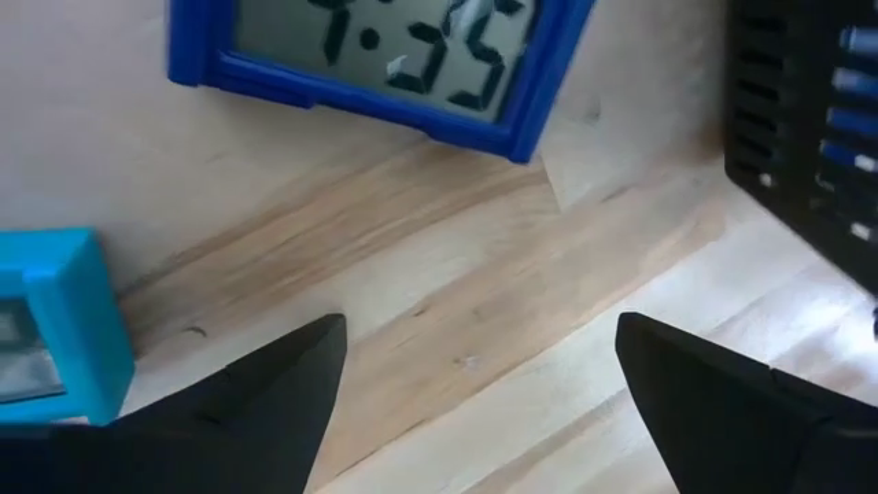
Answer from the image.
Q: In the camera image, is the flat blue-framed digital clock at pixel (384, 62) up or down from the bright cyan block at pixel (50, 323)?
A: up
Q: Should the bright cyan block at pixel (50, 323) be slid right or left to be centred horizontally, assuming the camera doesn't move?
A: right
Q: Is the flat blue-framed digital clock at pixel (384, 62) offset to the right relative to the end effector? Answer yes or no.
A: no
